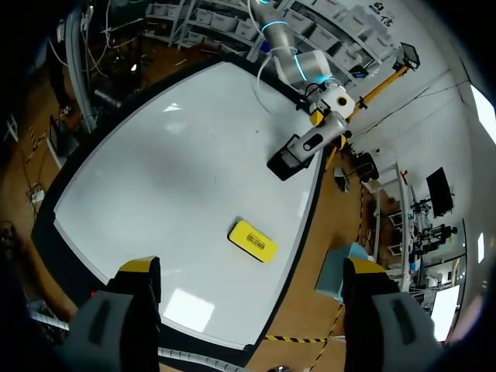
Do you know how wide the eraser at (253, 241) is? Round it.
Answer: 2 inches
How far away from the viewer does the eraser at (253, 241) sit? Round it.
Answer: 13 inches
